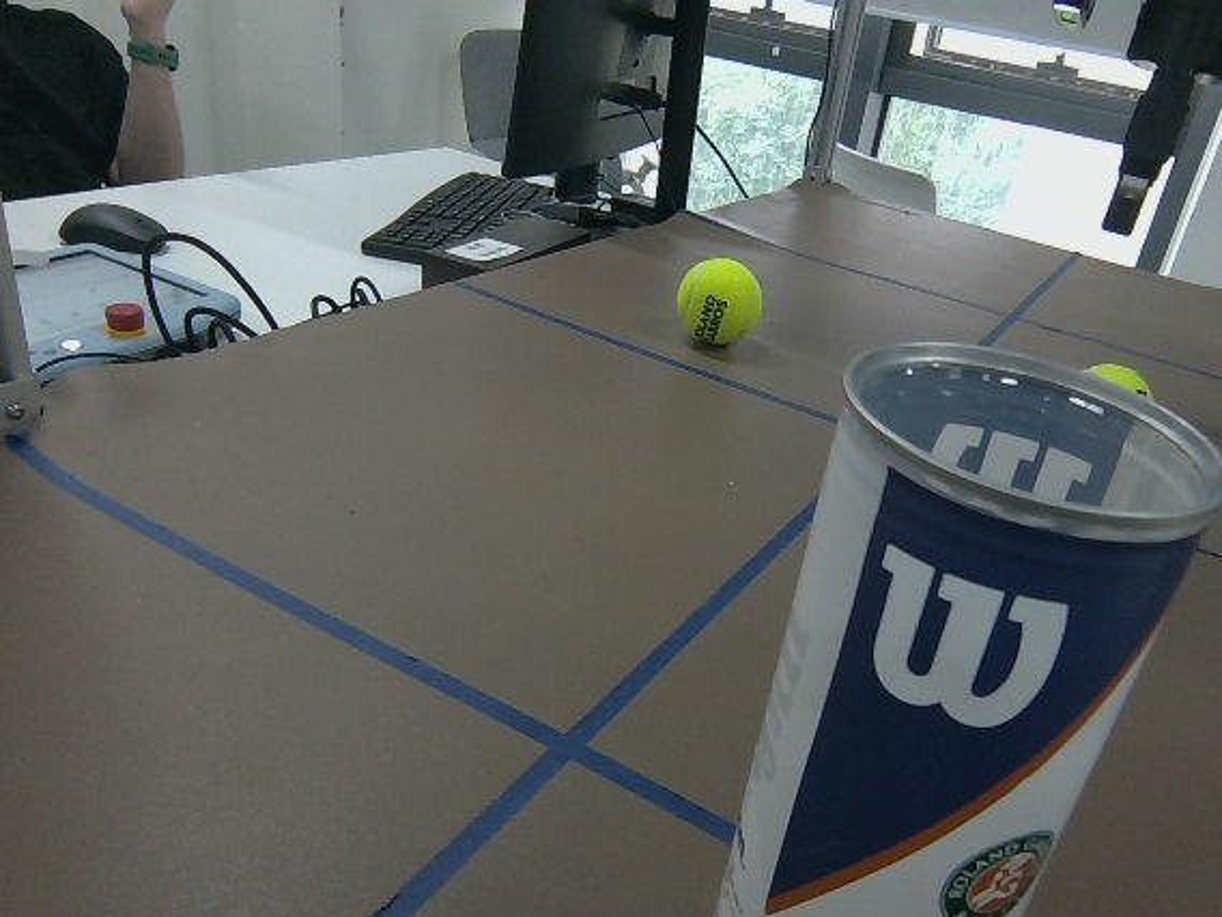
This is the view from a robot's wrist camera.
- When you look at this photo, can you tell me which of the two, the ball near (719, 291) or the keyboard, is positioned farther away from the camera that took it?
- the keyboard
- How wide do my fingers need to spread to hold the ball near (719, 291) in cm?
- 6.5 cm
